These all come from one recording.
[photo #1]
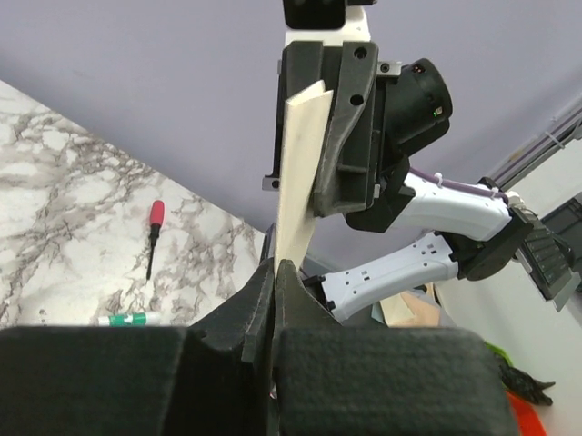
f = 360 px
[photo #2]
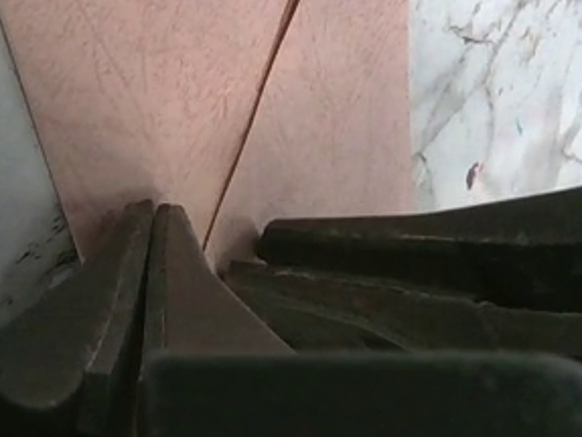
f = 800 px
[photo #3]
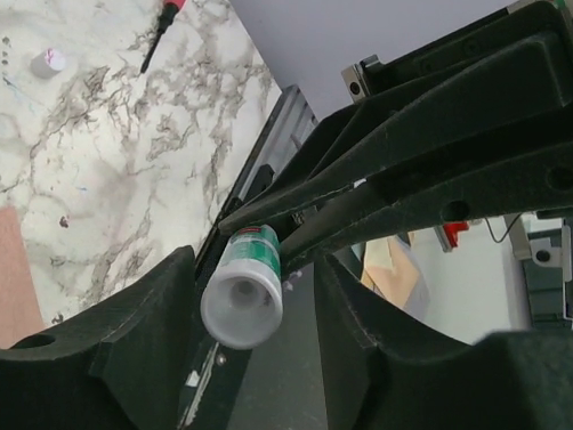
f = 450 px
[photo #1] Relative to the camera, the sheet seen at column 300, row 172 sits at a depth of 14.1 cm.
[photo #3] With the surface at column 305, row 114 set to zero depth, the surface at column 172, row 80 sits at -28.7 cm.
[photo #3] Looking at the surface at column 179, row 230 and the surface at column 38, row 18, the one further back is the surface at column 179, row 230.
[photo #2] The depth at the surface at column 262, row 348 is 8.3 cm.
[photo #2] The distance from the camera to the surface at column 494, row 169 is 29.5 cm.
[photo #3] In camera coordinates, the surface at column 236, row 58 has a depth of 65.1 cm.
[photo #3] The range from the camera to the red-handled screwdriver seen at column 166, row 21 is 51.7 cm.
